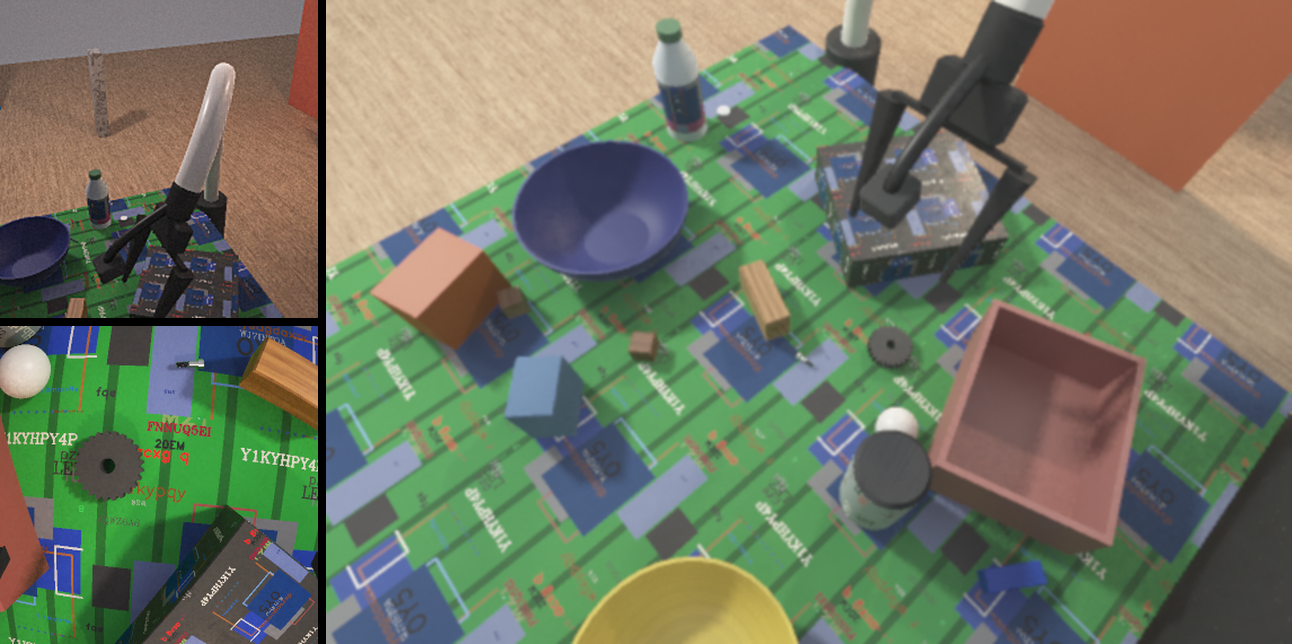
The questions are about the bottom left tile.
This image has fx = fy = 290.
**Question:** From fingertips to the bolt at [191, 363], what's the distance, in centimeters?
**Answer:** Around 16.5 centimeters.

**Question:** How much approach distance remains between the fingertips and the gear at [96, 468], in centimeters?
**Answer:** Around 11.9 centimeters.

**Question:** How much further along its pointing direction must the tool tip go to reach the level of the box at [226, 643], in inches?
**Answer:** Around 1.2 inches.

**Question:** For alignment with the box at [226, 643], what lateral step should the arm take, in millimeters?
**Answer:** Right: 45 millimeters.

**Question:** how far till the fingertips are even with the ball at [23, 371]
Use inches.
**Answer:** Around 5.0 inches.

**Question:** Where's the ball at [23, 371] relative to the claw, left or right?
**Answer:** Left.

